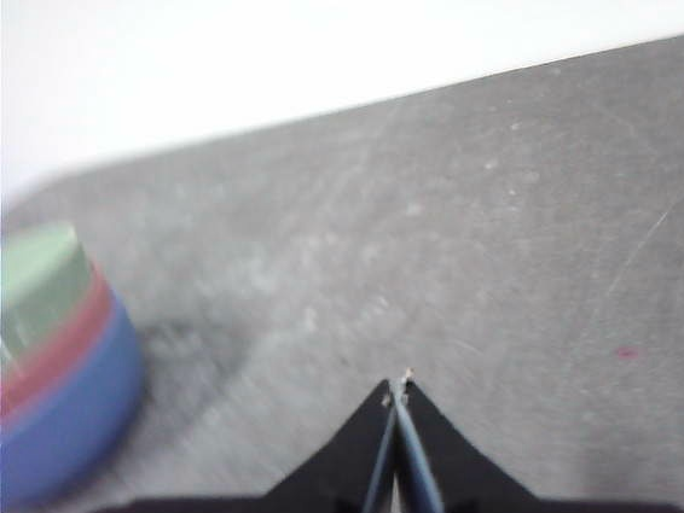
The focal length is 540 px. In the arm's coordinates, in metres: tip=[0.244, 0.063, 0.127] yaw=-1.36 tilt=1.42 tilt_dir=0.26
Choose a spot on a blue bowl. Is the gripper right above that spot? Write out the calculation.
Blue bowl: pixel (52, 446)
Spot straight below the gripper: below the image
Error right in the image ≈ -0.205 m
Error up in the image ≈ 0.099 m
Image right, in the arm's axes = (cos(yaw), sin(yaw)) = (cos(-1.36), sin(-1.36)) = (0.209, -0.978)
Image up, in the arm's axes = (-sin(yaw), cos(yaw)) = (0.978, 0.209)
Move = error right × image right + error up × image up = -0.205 × (0.209, -0.978) + 0.099 × (0.978, 0.209) = (0.054, 0.221) m
Target = tip + move = (0.244, 0.063) + (0.054, 0.221) = (0.298, 0.284) m
Distance to move = √(0.054² + 0.221²) = 0.228 m
Lined up (within 0.02 m)? 0.228 ≥ 0.02, so no
